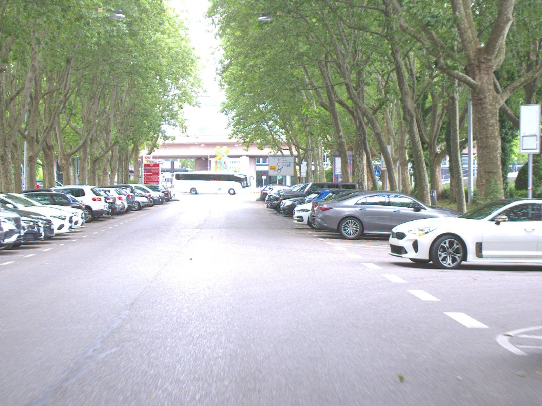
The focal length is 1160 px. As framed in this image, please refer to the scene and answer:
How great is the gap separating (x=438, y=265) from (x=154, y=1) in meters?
47.9

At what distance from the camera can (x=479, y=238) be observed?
2205 centimetres

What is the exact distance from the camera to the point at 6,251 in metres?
27.7

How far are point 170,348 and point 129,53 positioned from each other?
180 feet

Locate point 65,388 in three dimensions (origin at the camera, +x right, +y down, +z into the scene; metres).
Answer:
(-1.54, 1.39, 8.68)

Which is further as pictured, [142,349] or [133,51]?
[133,51]

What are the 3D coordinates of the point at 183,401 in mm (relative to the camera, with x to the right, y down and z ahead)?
(-619, 1389, 8171)

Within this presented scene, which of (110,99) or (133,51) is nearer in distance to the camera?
(133,51)

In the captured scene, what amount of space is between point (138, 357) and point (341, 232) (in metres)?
23.7

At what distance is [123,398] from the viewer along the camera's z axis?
8238 mm

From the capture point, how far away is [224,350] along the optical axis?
423 inches

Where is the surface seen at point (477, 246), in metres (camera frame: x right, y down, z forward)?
(3.88, 0.81, 21.95)

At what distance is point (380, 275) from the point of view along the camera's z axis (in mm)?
20122

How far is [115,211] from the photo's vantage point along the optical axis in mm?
51374

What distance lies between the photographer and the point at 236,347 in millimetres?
10915

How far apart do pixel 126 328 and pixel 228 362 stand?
2.54 m

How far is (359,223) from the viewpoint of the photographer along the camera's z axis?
33459 millimetres

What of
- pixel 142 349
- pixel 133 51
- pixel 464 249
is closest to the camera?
pixel 142 349

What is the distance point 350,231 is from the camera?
3340 centimetres

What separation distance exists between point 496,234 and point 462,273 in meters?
1.19

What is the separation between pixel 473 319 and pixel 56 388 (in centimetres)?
633

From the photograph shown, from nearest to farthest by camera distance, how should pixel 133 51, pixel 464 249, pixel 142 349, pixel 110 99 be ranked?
pixel 142 349, pixel 464 249, pixel 133 51, pixel 110 99

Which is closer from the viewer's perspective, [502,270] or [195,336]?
[195,336]
